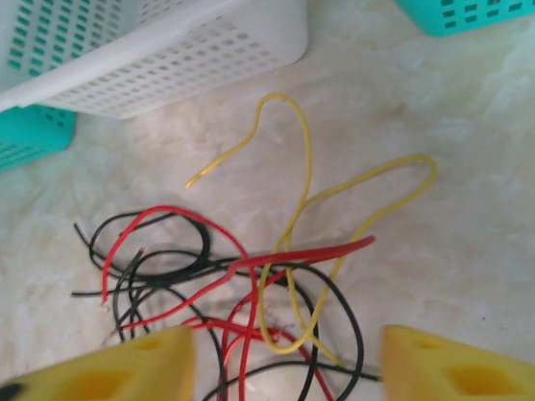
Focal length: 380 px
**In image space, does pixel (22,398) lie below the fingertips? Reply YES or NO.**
YES

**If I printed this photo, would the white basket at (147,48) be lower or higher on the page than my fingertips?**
higher

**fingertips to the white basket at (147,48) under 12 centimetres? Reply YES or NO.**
NO

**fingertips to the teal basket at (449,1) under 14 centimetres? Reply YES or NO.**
NO

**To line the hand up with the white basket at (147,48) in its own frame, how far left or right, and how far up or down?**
left: 7.2 centimetres, then up: 5.9 centimetres

